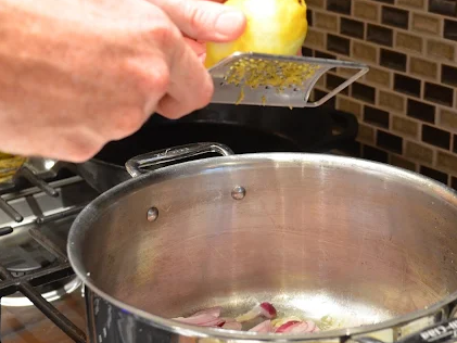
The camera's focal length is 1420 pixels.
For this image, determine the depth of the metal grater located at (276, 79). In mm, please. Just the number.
921
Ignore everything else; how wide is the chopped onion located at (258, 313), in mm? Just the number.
8
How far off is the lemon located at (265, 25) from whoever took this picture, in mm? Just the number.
922
